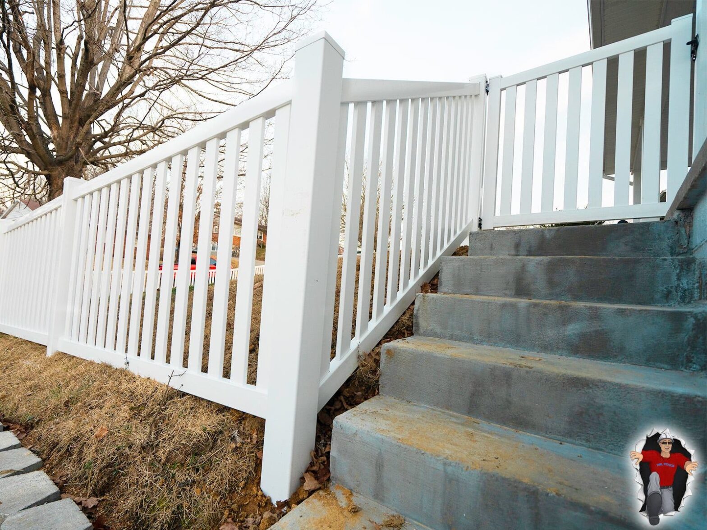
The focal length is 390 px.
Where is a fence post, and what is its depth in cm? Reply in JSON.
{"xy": [302, 265], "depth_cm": 129.8}
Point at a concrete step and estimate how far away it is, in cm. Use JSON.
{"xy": [585, 240], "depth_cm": 179.9}
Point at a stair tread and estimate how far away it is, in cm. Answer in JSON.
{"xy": [496, 451], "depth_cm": 112.4}
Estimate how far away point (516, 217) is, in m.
2.360
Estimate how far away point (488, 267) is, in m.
1.780
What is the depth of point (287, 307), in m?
1.313
